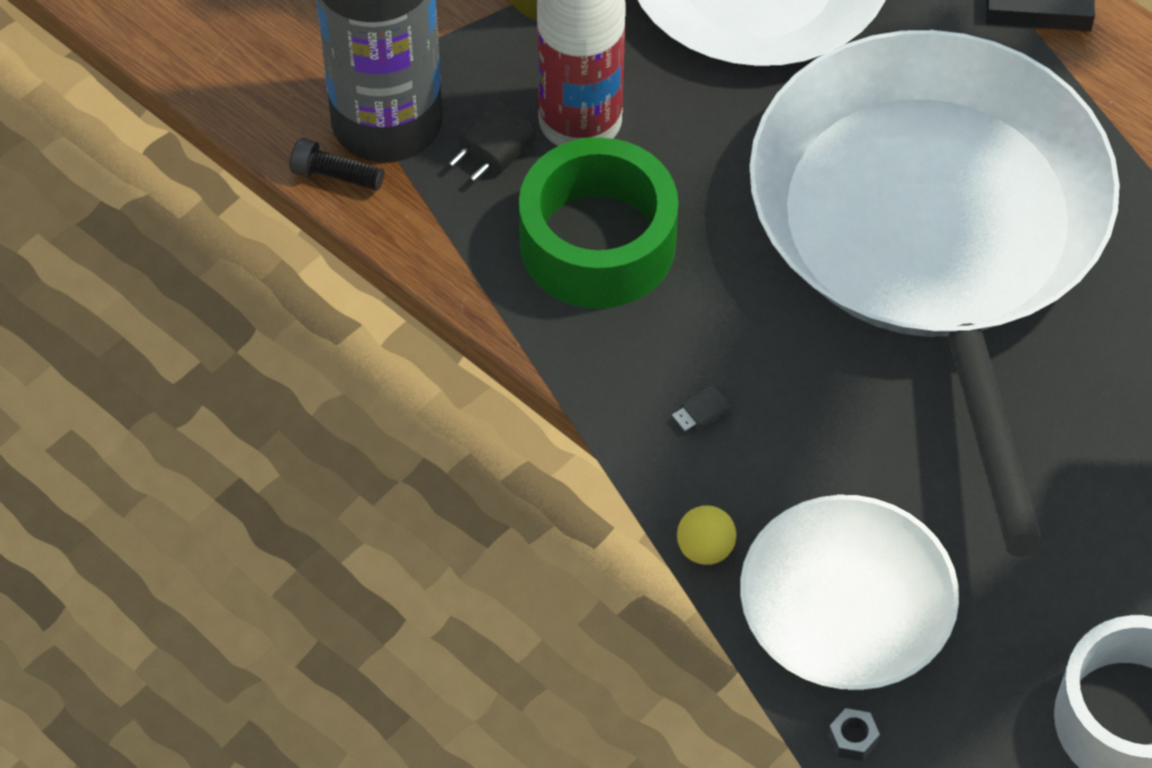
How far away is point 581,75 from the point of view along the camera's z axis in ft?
6.060

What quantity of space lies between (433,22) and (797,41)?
275 mm

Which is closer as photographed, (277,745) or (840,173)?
(840,173)

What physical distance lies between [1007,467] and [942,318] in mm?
160

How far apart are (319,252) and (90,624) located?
0.453 m

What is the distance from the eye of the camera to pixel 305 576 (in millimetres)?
2634

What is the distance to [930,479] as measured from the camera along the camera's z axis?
1.788 meters

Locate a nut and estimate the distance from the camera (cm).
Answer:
(859, 722), 169.3 cm

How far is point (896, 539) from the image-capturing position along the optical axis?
68.84 inches

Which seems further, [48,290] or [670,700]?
[48,290]

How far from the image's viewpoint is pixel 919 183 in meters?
1.901

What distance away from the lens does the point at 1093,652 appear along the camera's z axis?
168.8 cm

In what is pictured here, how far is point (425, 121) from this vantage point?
6.218ft

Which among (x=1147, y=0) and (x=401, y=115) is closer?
(x=401, y=115)

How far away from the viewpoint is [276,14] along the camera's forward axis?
1980mm

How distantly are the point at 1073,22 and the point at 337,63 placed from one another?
51.6cm

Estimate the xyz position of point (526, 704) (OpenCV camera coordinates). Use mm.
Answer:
(-45, 289, 2567)

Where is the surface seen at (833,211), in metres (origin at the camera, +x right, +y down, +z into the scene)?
(0.171, -0.114, 1.889)

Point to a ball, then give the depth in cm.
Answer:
(706, 535), 172.8 cm
